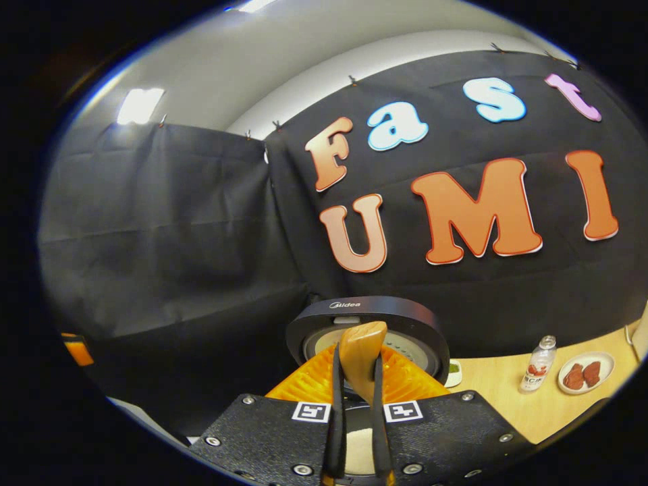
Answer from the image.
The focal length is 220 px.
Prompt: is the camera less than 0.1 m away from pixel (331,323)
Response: No

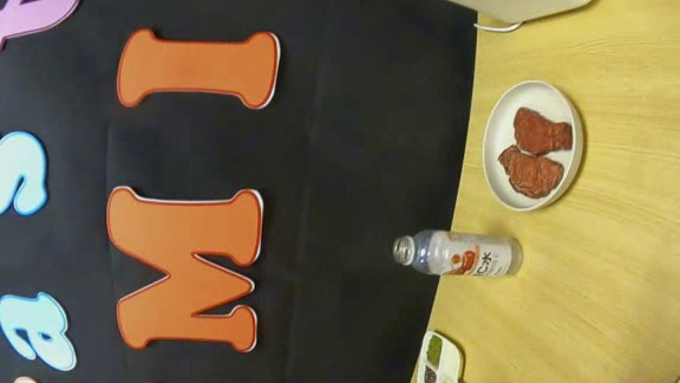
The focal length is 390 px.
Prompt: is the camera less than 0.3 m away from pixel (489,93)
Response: No

